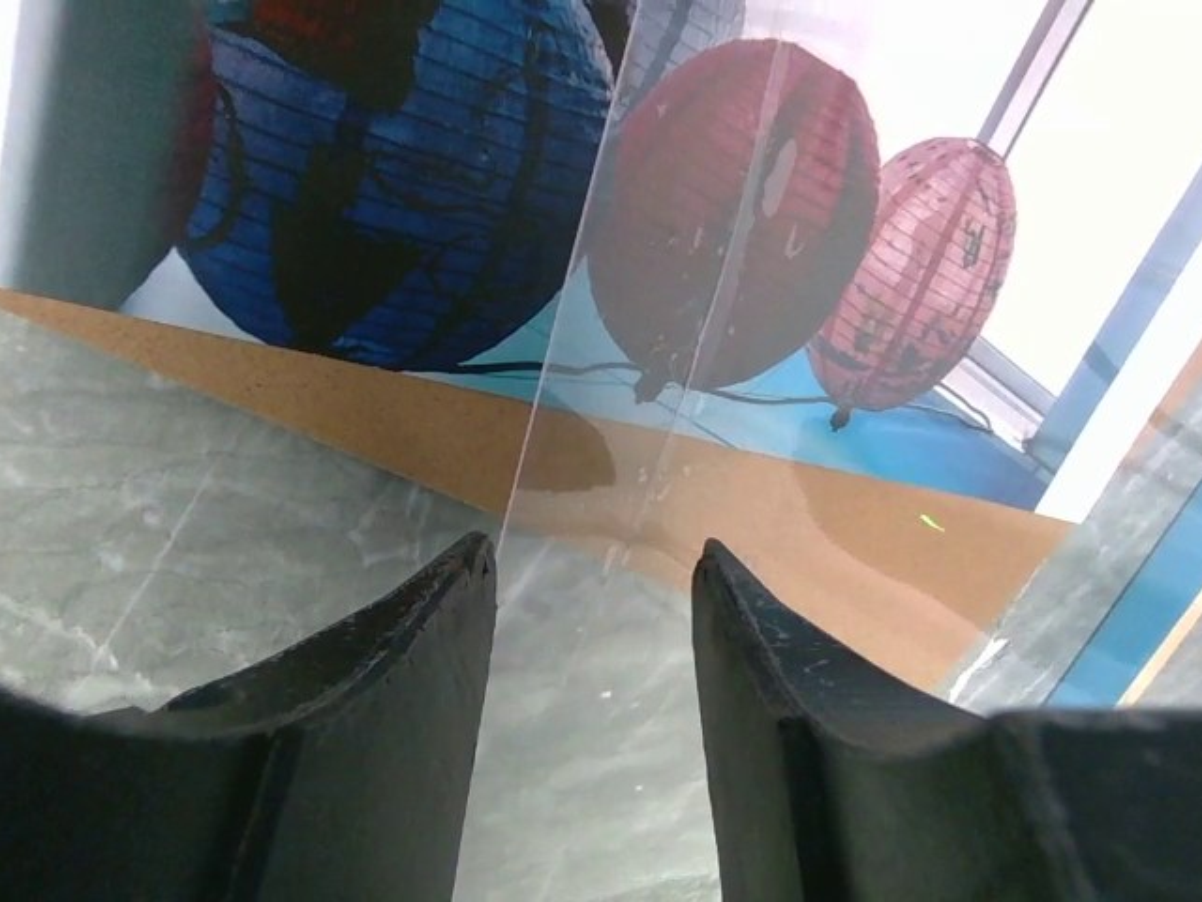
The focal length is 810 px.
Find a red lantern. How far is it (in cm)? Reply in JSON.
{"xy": [896, 337], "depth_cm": 17.9}
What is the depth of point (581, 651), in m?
0.192
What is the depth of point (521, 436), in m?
0.151
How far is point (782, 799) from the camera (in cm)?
7.2
